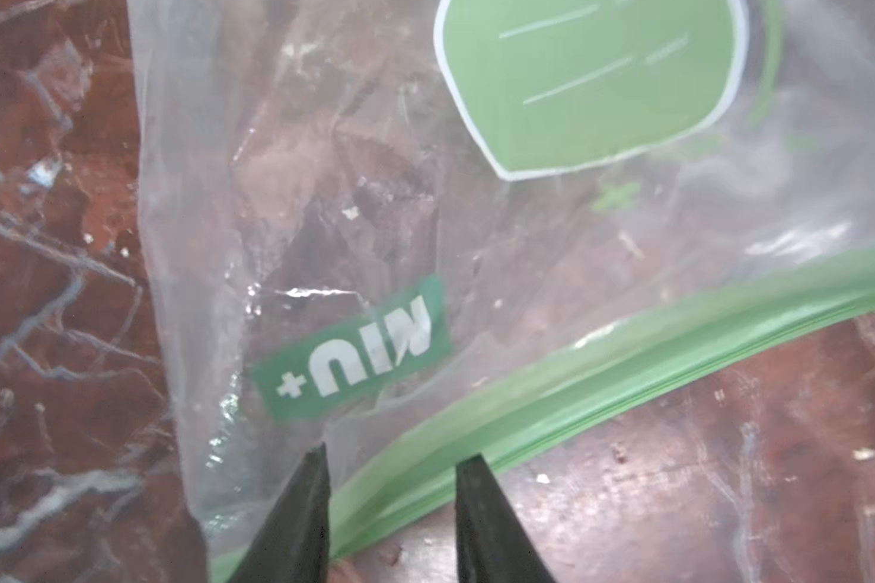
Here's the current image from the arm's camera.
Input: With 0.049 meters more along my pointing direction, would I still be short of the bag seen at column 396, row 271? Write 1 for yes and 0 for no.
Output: 1
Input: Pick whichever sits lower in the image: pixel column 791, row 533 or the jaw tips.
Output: pixel column 791, row 533
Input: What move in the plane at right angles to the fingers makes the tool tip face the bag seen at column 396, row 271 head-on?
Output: 0.001 meters to the right, 0.013 meters up
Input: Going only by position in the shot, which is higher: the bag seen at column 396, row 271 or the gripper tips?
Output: the bag seen at column 396, row 271
